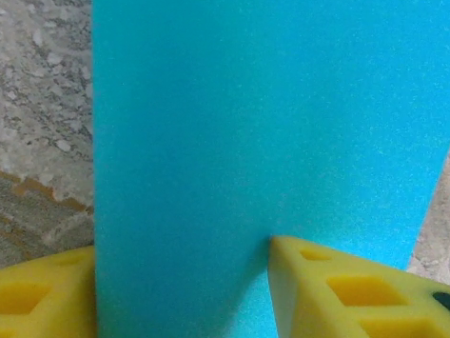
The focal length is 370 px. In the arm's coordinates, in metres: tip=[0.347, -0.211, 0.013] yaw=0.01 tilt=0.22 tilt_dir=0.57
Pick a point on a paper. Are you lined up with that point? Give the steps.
Paper: at (272, 79)
Where the gripper would land: (186, 258)
Offset right in the image ≈ 0.015 m
Offset up in the image ≈ 0.047 m
Image right, in the arm's axes = (cos(yaw), sin(yaw)) = (cos(0.01), sin(0.01)) = (1.000, 0.010)
Image up, in the arm's axes = (-sin(yaw), cos(yaw)) = (-0.010, 1.000)
Move = offset right × image right + offset up × image up = 0.015 × (1.000, 0.010) + 0.047 × (-0.010, 1.000) = (0.015, 0.047) m
New position = tip + move = (0.347, -0.211) + (0.015, 0.047) = (0.362, -0.164) m
Distance to move = √(0.015² + 0.047²) = 0.049 m
Lined up (within 0.02 m)? 0.049 ≥ 0.02, so no
